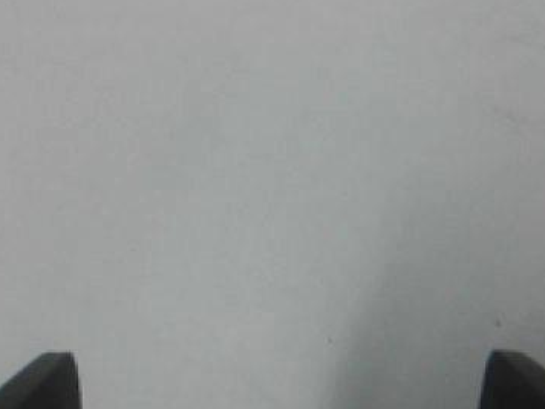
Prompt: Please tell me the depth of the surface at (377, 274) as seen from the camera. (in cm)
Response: 22.6 cm.

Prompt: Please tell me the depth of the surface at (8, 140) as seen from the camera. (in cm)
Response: 25.9 cm.

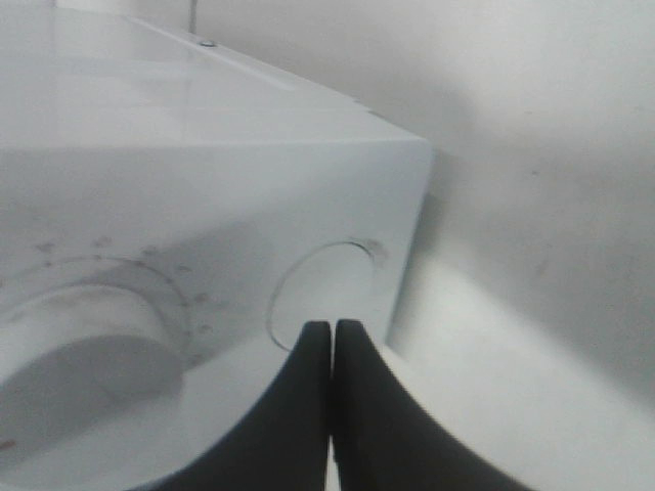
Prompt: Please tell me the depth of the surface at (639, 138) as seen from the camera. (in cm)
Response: 11.4 cm.

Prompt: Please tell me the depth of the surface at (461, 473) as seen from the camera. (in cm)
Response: 6.3 cm.

